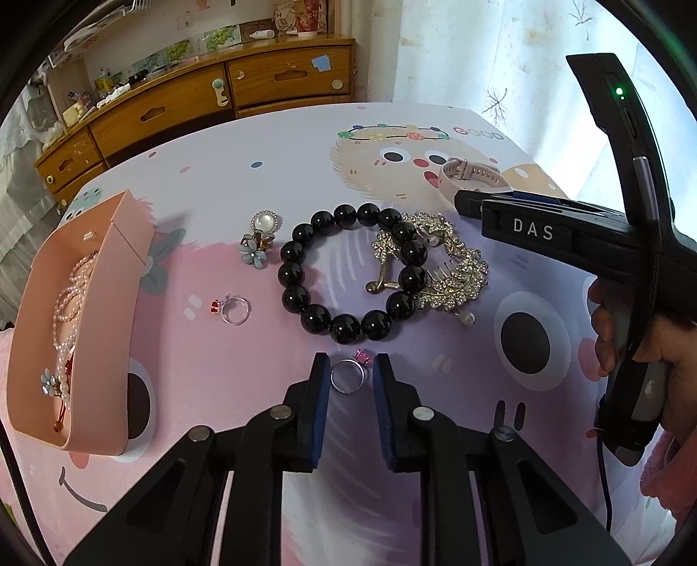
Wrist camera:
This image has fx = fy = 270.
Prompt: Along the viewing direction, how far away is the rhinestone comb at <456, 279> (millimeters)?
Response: about 145 mm

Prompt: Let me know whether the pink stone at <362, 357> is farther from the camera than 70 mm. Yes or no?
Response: yes

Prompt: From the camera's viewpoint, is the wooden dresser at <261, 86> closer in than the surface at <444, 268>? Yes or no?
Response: no

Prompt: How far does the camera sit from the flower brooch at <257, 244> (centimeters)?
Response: about 15.8 cm

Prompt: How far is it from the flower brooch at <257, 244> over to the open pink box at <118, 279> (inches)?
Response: about 4.0 in

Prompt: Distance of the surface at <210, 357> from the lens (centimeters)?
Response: about 13.1 cm

